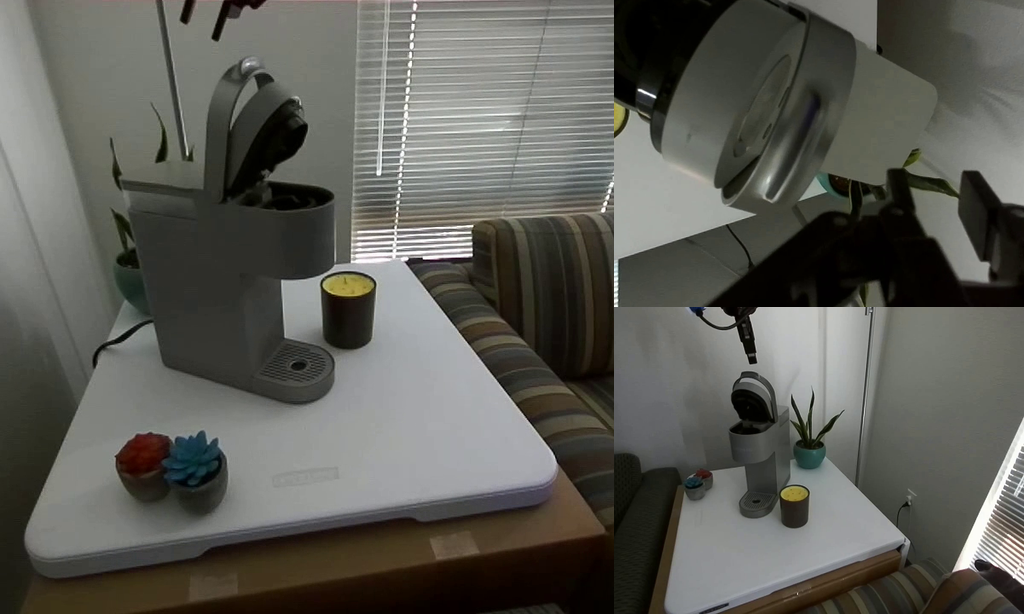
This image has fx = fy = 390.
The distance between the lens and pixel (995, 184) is 0.787 meters.
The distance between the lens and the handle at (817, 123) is 0.168 meters.
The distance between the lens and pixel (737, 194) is 0.187 meters.
